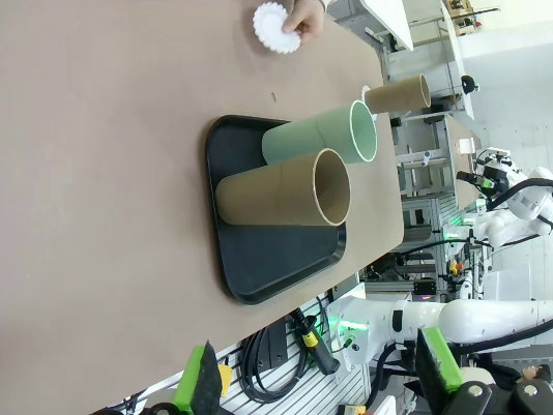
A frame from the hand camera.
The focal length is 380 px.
To put the tray seen at (263, 259) at the green cup seen at (344, 129), which way in the frame must it move? Pick up or down.
[A] up
[B] down
A
Is the tan cup seen at (302, 189) more than 4 cm wide from edge to edge?
[A] Yes
[B] No
A
Given the tan cup seen at (302, 189), is the tray seen at (263, 259) down or up from it in the picture?
[A] up
[B] down
B
